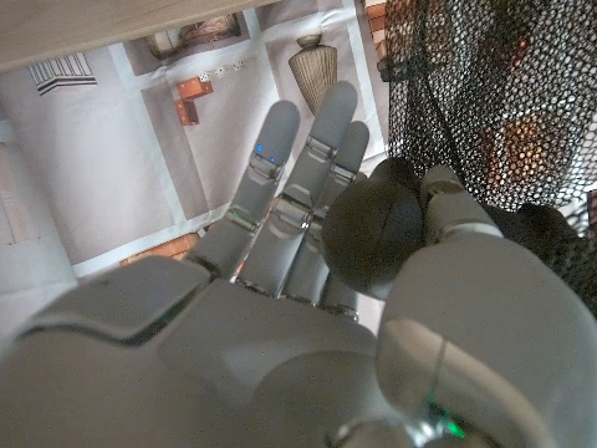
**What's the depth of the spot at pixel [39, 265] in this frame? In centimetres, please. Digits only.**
45.4

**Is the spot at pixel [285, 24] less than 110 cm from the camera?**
Yep

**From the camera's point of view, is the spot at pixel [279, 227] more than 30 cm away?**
Nope

